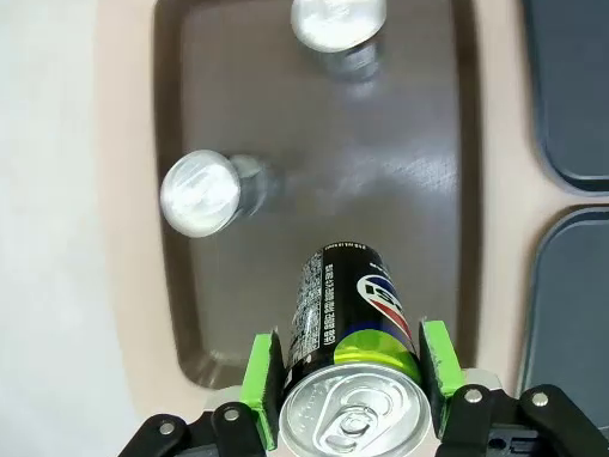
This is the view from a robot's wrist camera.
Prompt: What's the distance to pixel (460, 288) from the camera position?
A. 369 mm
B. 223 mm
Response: A

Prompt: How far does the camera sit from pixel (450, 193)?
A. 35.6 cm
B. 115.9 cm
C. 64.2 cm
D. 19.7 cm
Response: A

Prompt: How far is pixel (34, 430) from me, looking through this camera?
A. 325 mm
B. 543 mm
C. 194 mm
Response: B

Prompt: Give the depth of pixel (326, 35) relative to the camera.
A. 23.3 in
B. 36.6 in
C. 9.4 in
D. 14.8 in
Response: C

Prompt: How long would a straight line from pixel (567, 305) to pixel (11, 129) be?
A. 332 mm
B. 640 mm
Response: B

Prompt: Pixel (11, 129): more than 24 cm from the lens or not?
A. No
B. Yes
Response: B

